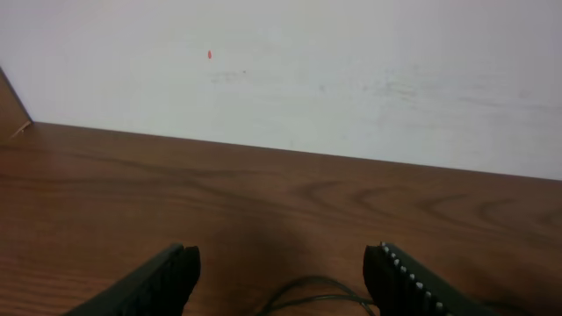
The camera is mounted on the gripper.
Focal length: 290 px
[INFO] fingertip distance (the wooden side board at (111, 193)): 0.438 m
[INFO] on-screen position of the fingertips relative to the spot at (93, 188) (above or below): below
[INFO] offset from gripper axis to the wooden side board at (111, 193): left 0.267 m; down 0.171 m
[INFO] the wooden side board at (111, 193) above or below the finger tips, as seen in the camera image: above
